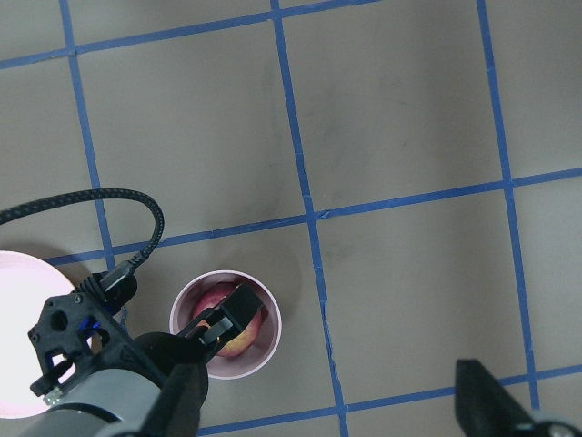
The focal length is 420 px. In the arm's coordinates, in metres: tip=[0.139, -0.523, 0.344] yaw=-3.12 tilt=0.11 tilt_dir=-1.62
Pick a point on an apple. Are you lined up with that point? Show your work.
Apple: at (219, 289)
Where the gripper would land: (304, 269)
Offset right in the image ~ -0.096 m
Offset up in the image ~ -0.017 m
Image right, in the arm's axes = (cos(yaw), sin(yaw)) = (cos(-3.12), sin(-3.12)) = (-1.000, -0.022)
Image up, in the arm's axes = (-sin(yaw), cos(yaw)) = (0.022, -1.000)
Move = offset right * image right + offset up * image up = -0.096 * (-1.000, -0.022) + (-0.017) * (0.022, -1.000) = (0.096, 0.019) m
Target = tip + move = (0.139, -0.523) + (0.096, 0.019) = (0.235, -0.504) m
Distance to move = sqrt(0.096**2 + 0.019**2) = 0.098 m
Lined up (within 0.02 m)? 0.098 >= 0.02, so no
